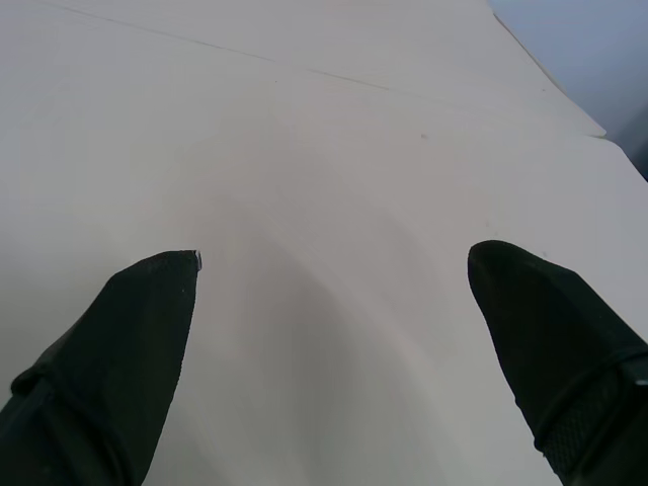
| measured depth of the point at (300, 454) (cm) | 11.4 |
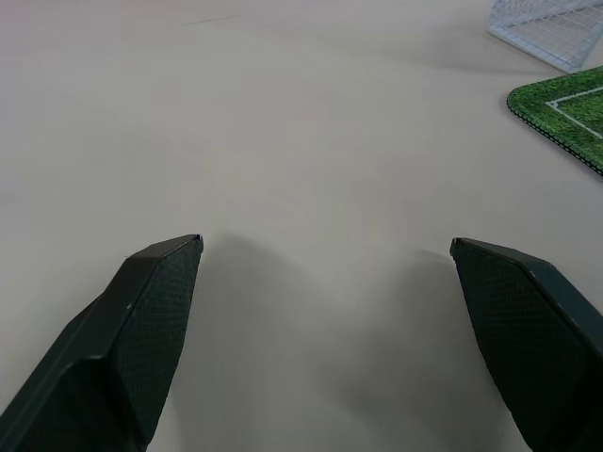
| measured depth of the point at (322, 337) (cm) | 9.3 |
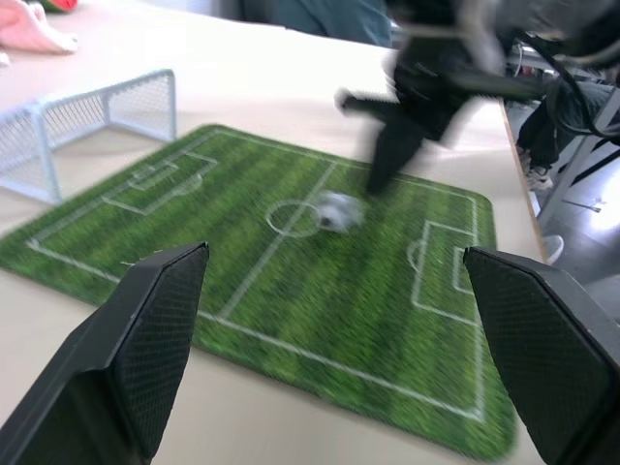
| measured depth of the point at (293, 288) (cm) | 17.9 |
